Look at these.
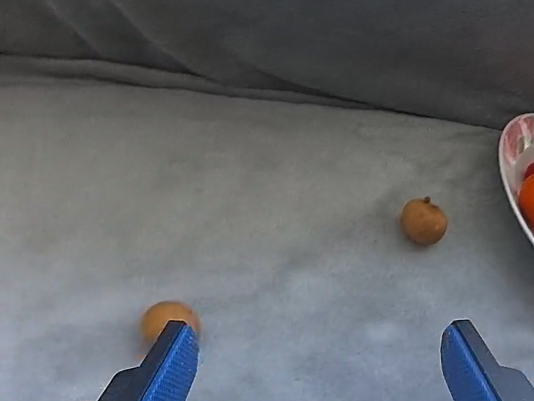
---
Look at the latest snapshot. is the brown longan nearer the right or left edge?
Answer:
right
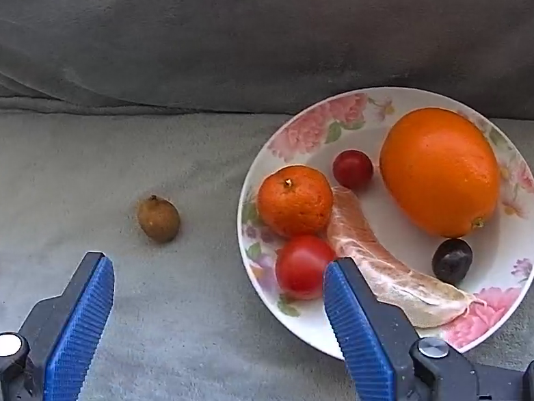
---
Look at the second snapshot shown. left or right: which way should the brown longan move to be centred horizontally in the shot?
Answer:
right
